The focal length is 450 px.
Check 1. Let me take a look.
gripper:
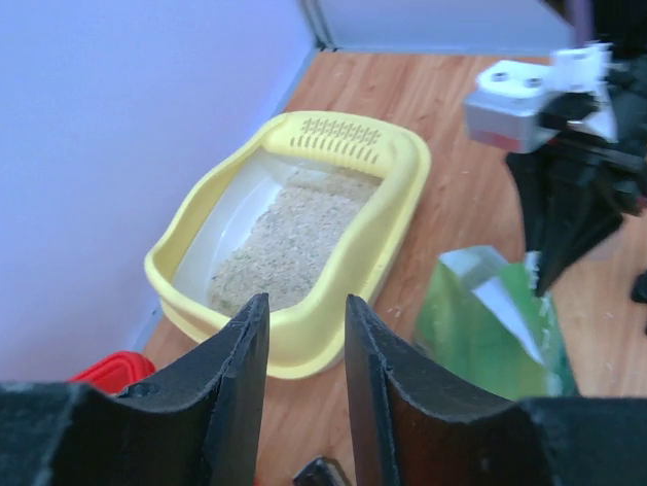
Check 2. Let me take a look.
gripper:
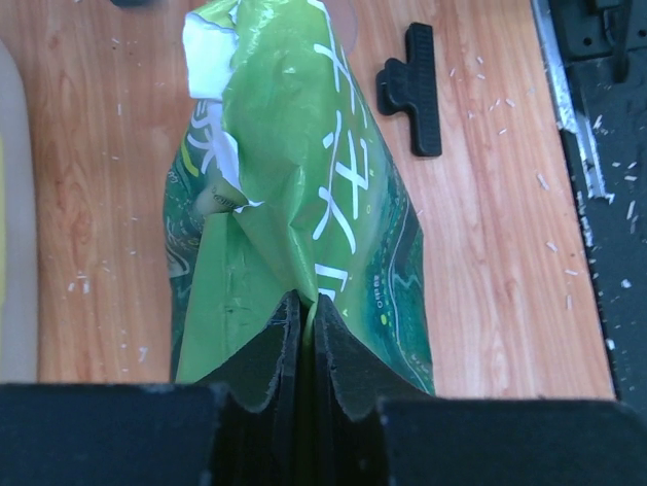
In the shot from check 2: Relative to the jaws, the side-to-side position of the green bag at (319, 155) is 4 mm right.
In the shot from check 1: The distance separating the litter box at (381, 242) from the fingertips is 366 mm.
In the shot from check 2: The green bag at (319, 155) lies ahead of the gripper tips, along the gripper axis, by 25 mm.
